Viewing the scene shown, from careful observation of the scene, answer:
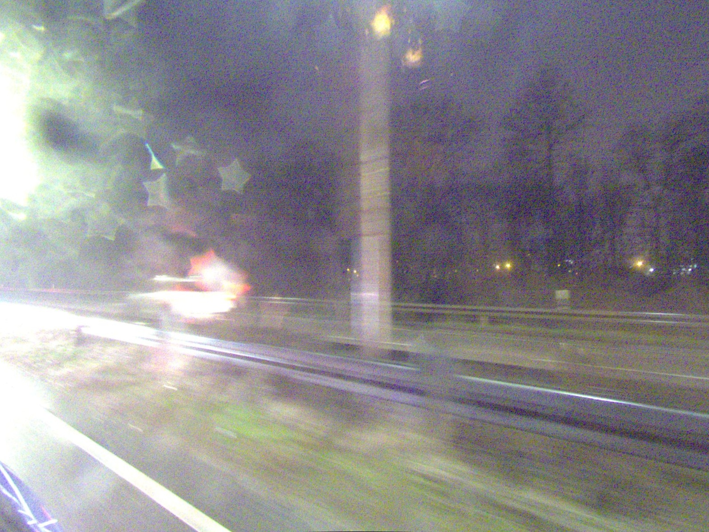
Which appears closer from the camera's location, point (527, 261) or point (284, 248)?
point (527, 261)

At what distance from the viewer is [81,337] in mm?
8989

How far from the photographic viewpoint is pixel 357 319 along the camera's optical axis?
1736cm

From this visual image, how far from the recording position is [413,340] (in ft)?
38.6

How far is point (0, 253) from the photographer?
2973 inches

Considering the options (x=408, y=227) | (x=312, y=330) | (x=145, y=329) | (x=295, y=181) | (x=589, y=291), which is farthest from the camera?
(x=295, y=181)

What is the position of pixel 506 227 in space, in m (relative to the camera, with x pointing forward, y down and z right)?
(18.99, -1.62, 6.61)

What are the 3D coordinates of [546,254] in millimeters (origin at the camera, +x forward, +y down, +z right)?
(33149, -848, 14566)

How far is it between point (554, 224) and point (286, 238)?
2442cm

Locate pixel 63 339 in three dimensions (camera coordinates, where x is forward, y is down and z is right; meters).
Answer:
(9.53, 1.52, -6.18)

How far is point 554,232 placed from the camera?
41309mm

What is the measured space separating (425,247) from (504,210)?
3.76 meters

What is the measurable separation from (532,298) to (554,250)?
20337 mm

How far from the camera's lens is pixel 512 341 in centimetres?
1194

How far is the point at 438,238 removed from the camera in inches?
764

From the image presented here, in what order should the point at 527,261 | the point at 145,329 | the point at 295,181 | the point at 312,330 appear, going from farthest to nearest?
the point at 295,181 > the point at 527,261 > the point at 312,330 > the point at 145,329

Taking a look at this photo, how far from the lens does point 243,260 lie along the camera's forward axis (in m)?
50.2

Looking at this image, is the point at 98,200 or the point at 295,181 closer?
the point at 295,181

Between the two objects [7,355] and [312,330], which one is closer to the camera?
[7,355]

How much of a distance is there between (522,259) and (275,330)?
10.8 metres

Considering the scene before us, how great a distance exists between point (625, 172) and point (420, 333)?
35039 millimetres

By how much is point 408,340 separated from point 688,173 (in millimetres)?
20188

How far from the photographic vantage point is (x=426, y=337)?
42.5ft
